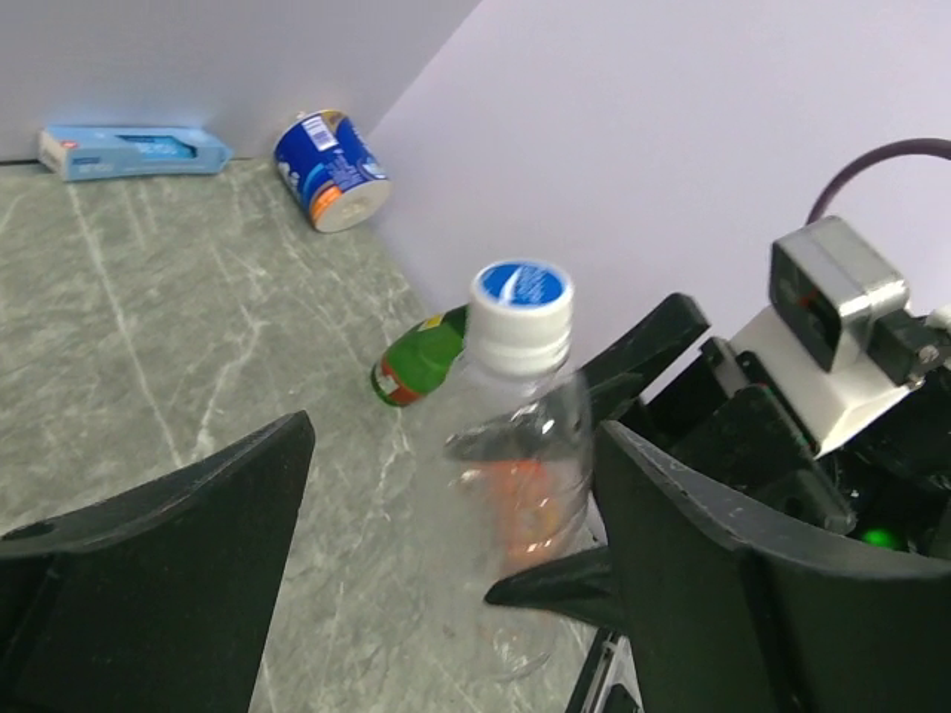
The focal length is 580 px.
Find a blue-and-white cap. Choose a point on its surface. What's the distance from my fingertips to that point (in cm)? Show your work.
Where the fingertips would meet: at (450, 429), depth ≈ 14.9 cm
Blue-and-white cap: at (520, 297), depth ≈ 16.1 cm
Ahead = object depth - fingertip depth = 16.1 - 14.9 = 1.2 cm
Right of the fingertips ≈ 1.9 cm
Down from the fingertips ≈ -3.5 cm
Distance = √(ahead² + right² + down²) = √(1.2² + 1.9² + (-3.5)²) = 4.2 cm
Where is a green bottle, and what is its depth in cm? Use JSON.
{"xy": [418, 360], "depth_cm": 59.8}
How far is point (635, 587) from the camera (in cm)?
10.8
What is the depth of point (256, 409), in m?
0.53
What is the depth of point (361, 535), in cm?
53.9
